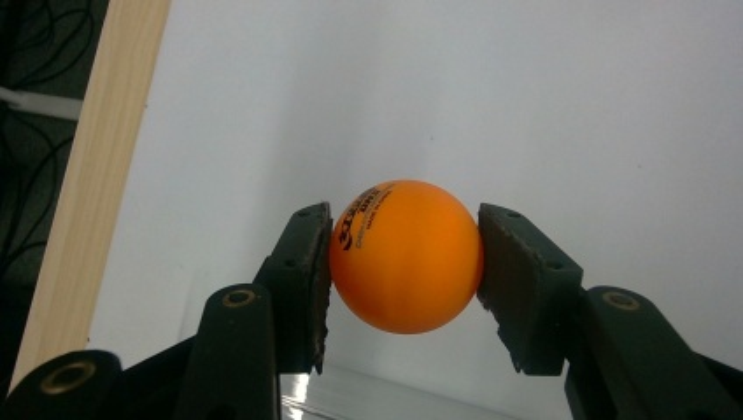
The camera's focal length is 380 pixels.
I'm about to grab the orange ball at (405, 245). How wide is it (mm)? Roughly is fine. Around 33 mm.
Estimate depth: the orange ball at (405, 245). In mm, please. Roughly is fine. Around 77 mm.
